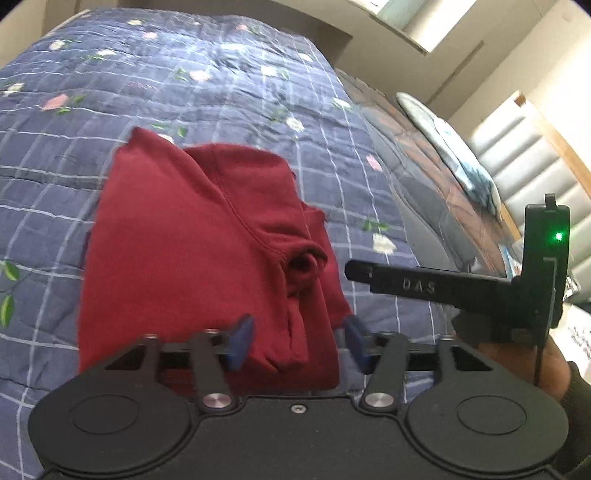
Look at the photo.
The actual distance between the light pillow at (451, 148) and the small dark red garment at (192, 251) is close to 115 cm.
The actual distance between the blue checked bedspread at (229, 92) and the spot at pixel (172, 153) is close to 26 cm.
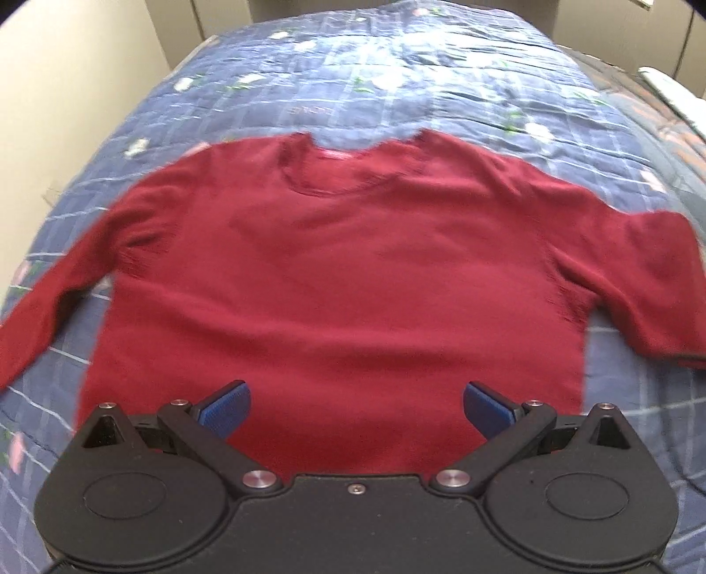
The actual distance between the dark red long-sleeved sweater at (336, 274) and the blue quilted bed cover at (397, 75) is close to 40 cm.
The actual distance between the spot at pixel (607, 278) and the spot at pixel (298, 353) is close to 26 cm.
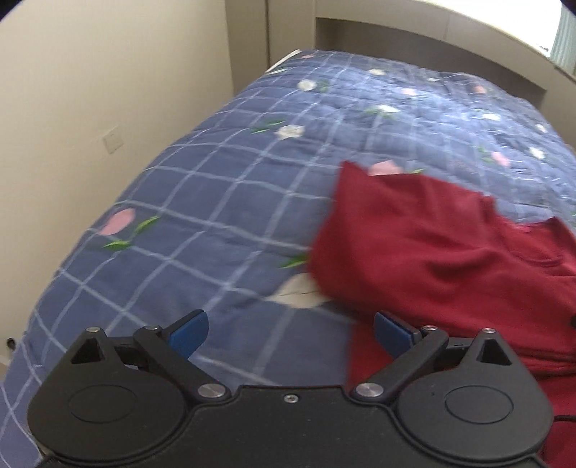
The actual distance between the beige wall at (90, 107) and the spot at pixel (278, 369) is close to 113 cm.
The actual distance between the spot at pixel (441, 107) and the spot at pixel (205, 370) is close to 72 cm.
